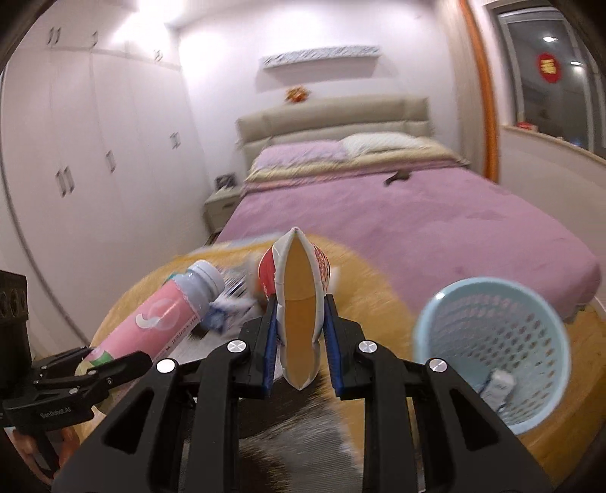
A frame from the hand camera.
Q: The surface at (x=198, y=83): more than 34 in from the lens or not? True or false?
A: True
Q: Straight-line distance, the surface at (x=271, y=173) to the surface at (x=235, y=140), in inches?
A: 37.6
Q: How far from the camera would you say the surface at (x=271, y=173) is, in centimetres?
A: 161.1
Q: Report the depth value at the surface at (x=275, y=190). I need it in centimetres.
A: 159.5
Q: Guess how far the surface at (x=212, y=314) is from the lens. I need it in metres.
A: 0.277
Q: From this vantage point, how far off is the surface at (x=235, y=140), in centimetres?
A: 219.3
